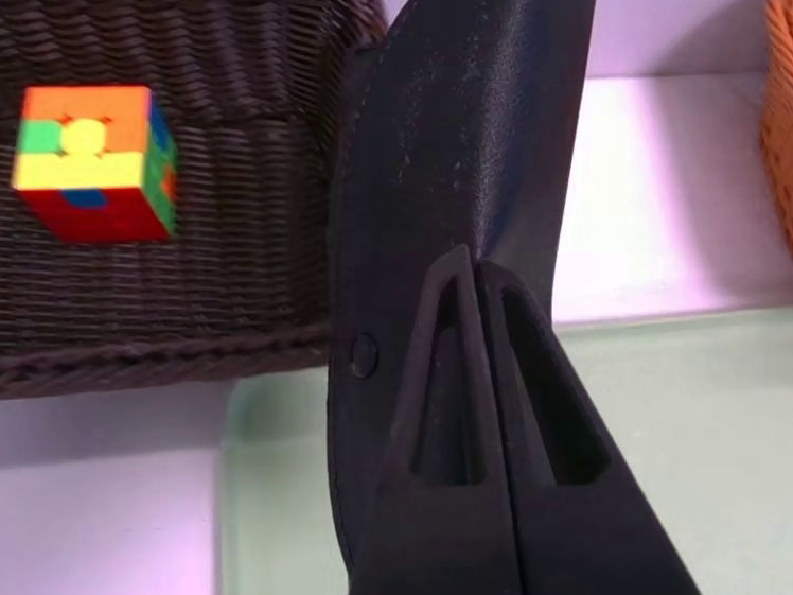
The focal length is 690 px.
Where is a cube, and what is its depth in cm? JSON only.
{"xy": [89, 165], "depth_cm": 30.5}
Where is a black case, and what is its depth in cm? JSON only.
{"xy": [477, 91], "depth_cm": 12.0}
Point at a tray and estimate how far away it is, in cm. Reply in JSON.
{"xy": [751, 464], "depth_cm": 35.6}
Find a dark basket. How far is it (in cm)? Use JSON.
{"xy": [62, 379], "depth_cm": 26.4}
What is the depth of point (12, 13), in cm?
31.5
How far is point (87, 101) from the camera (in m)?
0.313
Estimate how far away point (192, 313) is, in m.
0.351
